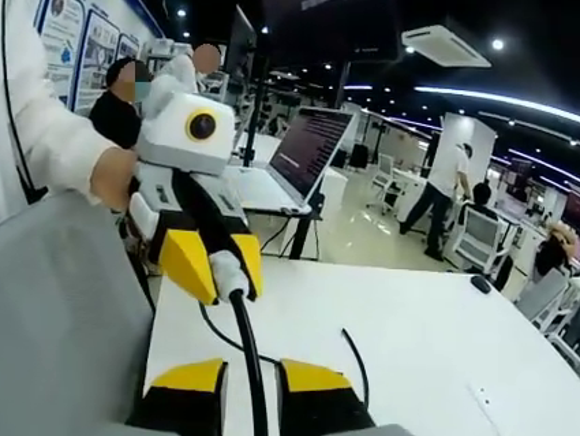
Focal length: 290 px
If I'm looking through this camera, how far away is point 400,156 (millimeters)?

5580 mm

dist point 359,275 to point 471,407 (millimeters)?

457 mm

How far into the scene is point 471,407, counting from the camera (millimeters)?

366 mm

